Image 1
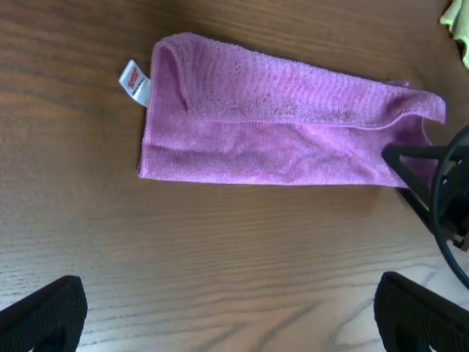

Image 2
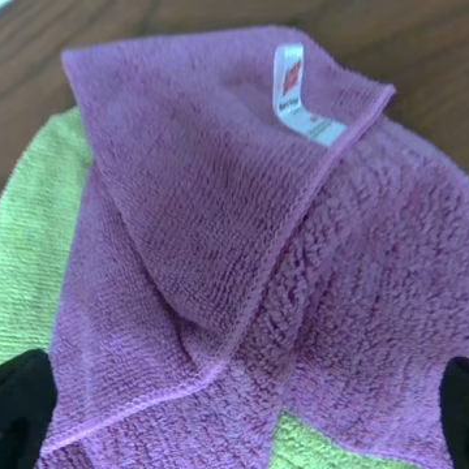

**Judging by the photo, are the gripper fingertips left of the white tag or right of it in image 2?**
left

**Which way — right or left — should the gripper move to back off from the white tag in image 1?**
right

